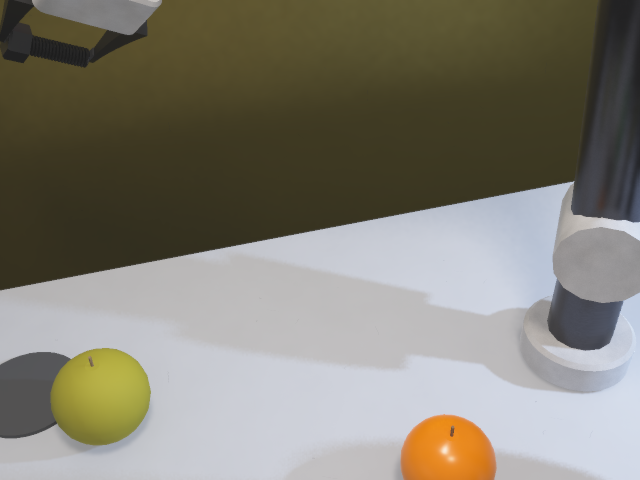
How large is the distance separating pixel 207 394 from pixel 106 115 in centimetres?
44.1

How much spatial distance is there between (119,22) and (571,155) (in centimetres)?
82.8

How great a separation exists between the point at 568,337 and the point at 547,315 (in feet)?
0.136

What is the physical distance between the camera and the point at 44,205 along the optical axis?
3.341 feet

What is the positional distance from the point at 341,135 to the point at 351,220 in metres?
0.157

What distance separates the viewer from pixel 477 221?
0.893 metres

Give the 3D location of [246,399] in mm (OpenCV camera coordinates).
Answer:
(-67, 146, 688)

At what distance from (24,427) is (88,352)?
9.7 cm

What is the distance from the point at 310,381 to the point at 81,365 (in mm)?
207

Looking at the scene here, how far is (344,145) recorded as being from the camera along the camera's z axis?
1095 mm

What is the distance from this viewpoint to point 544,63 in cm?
110.7

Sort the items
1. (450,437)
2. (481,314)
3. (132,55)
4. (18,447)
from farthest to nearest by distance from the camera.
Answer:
(132,55)
(481,314)
(18,447)
(450,437)

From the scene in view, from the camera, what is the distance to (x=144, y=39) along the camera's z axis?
0.921 metres

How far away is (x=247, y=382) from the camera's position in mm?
704

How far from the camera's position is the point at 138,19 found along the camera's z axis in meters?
0.643

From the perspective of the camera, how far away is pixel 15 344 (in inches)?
29.51

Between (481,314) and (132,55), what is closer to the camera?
(481,314)

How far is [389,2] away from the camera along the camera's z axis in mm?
981

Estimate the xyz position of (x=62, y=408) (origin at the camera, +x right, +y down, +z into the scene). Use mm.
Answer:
(-209, 137, 612)

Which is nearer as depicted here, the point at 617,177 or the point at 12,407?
the point at 617,177

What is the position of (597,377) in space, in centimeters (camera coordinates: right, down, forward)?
(24.8, 12.3, 67.1)

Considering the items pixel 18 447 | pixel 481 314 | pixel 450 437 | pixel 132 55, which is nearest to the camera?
pixel 450 437
